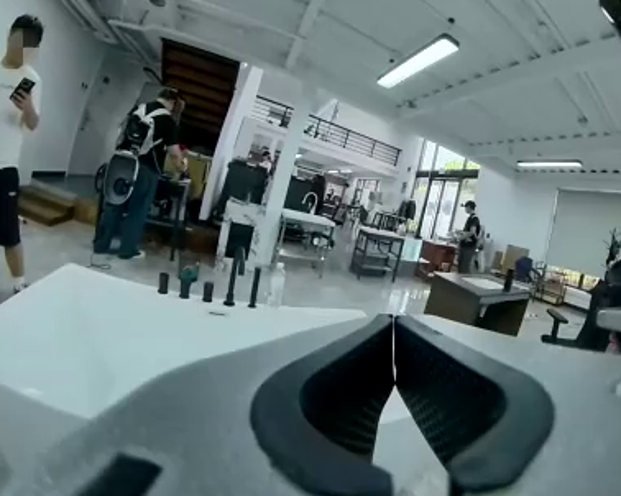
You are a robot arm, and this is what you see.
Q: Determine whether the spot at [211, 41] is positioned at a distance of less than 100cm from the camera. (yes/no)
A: no
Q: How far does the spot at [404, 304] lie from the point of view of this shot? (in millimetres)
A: approximately 3020mm
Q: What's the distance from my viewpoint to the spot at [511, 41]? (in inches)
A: approximately 44.2in
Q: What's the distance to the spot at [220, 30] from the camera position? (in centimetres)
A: approximately 241.7cm
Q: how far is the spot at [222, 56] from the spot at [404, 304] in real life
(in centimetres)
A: approximately 431.4cm
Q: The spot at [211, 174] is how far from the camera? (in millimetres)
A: approximately 3253mm
